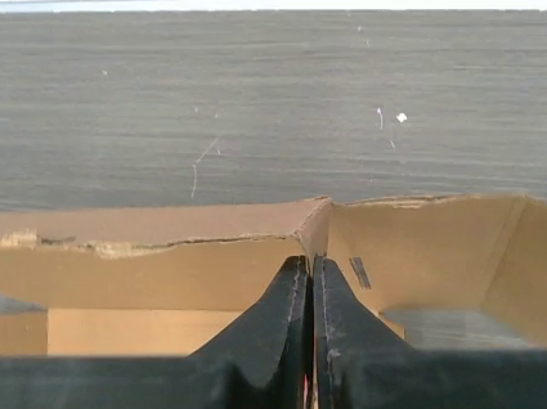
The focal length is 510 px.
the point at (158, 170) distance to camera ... 44.2 cm
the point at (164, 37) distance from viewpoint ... 49.0 cm
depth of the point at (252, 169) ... 41.8 cm
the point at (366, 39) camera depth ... 43.1 cm
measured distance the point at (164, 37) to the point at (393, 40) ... 21.7 cm
